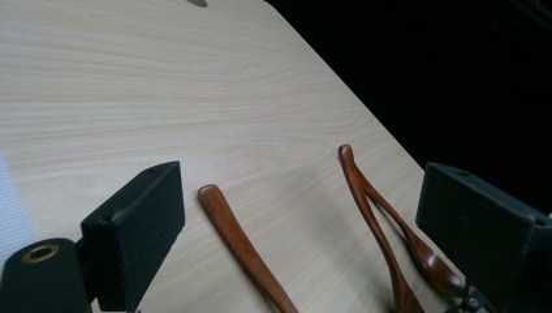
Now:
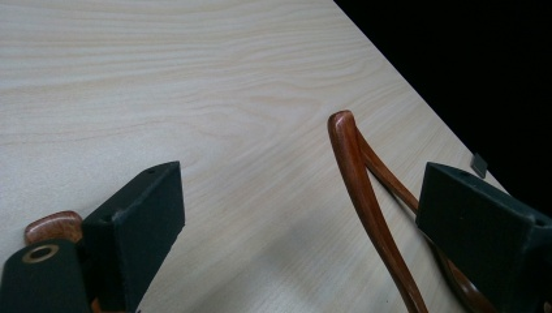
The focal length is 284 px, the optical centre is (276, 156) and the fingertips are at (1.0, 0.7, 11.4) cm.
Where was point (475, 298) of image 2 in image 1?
[432, 270]
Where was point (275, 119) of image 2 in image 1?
[301, 151]
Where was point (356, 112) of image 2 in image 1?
[352, 151]
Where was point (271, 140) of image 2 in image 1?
[300, 163]
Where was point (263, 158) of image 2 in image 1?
[297, 173]
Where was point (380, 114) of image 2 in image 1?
[369, 153]
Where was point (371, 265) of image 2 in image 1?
[365, 243]
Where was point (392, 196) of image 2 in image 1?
[377, 207]
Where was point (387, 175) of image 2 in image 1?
[374, 193]
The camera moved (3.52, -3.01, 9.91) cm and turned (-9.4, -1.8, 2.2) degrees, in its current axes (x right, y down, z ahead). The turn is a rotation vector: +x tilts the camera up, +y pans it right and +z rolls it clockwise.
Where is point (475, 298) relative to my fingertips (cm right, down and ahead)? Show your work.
Same point in image 1: (432, 270)
Lens distortion: small
Without the rotation = (432, 270) rotated by (9.4, 1.8, -2.2) degrees = (439, 214)
Parallax in y = 214 - 298 = -84 px
Pixels from centre = 214 - 156 = 58 px
Depth = (focal length * move down - pixels from centre * move ahead) / parallax = (284 * (-3.01) - 58 * 9.91) / (-84) = (-854.84 - 574.78) / (-84) = -1429.62 / (-84) = 17.0 cm
Right of the camera ~ 12.1 cm
Down from the camera ~ 8.6 cm
Offset = (right, down, depth) - fingertips = (12.1, 8.6, 17.0) - (1.0, 0.7, 11.4) = (11.1, 7.9, 5.6) cm
Between the fingers? no
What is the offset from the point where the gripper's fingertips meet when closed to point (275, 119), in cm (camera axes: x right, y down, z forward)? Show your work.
Same point in image 1: (301, 151)
Lens distortion: small
Without the rotation = (301, 151) rotated by (9.4, 1.8, -2.2) degrees = (309, 103)
Parallax in x = 309 - 275 = 34 px
Pixels from centre = 309 - 276 = 33 px
Depth = (focal length * move right - pixels from centre * move ahead) / parallax = (284 * 3.52 - 33 * 9.91) / 34 = (999.68 - 327.03) / 34 = 672.65 / 34 = 19.8 cm
Right of the camera = (x - centre x) * depth / focal length = (275 - 276) * 19.8 / 284 = -0.1 cm
Down from the camera = (y - centre y) * depth / focal length = (119 - 156) * 19.8 / 284 = -2.6 cm
Offset = (right, down, depth) - fingertips = (-0.1, -2.6, 19.8) - (1.0, 0.7, 11.4) = (-1.1, -3.3, 8.4) cm
Between the fingers? no
